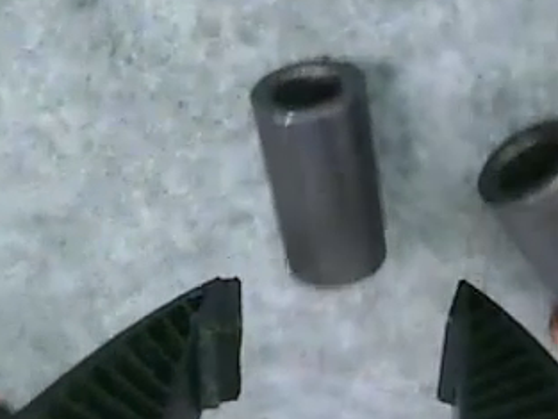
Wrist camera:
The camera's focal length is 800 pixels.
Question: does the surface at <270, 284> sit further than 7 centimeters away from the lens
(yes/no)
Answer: Yes.

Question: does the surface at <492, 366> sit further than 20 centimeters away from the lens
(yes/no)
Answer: No.

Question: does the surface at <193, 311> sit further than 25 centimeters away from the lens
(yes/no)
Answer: No.

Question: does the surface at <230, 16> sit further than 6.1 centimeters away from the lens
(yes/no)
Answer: Yes.

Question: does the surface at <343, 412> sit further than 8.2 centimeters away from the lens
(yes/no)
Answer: Yes.

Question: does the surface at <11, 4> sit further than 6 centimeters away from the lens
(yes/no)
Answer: Yes.

